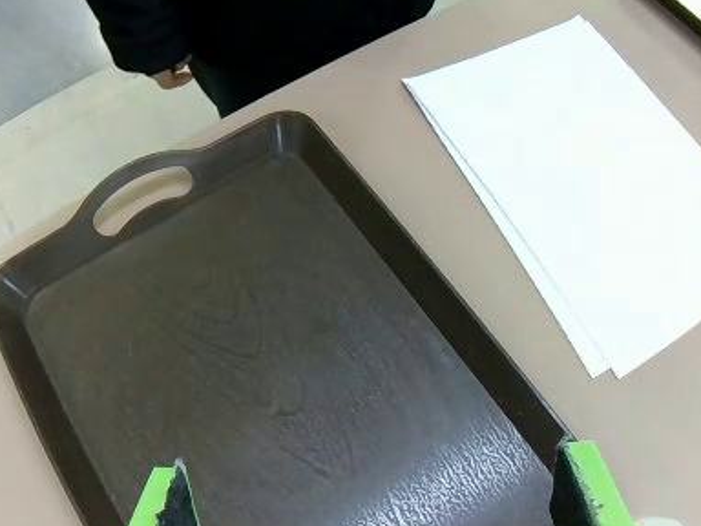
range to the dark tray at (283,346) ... 17.8 in
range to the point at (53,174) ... 60.2 in
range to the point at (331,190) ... 19.8 in
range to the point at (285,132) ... 20.1 in
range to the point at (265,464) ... 16.4 in
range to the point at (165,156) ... 19.3 in
